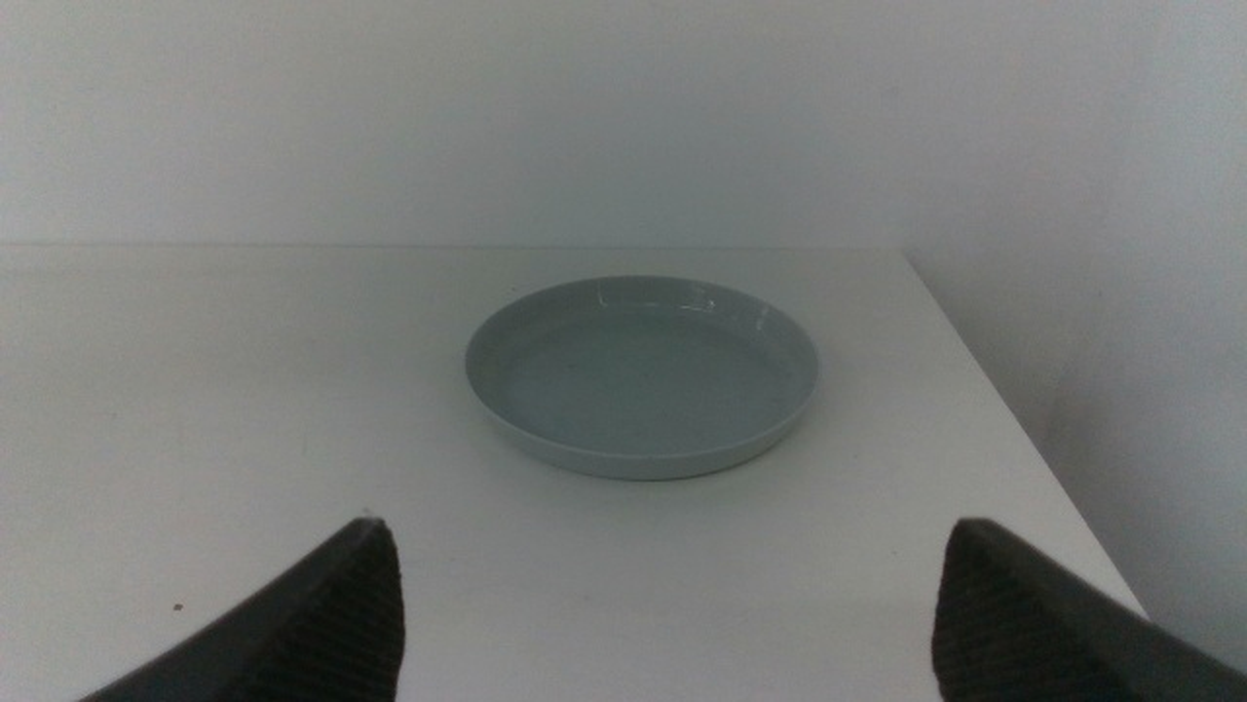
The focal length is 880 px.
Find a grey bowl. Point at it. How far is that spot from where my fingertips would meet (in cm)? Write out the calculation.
Where the fingertips would meet: pixel (673, 584), depth ≈ 11.9 cm
Grey bowl: pixel (643, 377), depth ≈ 48.1 cm
Forward = object depth - fingertip depth = 48.1 - 11.9 = 36.2 cm
Right of the fingertips ≈ 0.4 cm
Down from the fingertips ≈ -1.6 cm
Total distance = √(forward² + right² + down²) = √(36.2² + 0.4² + (-1.6)²) = 36.2 cm
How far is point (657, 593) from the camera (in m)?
0.35
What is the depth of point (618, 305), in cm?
54.0
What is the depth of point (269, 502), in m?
0.39
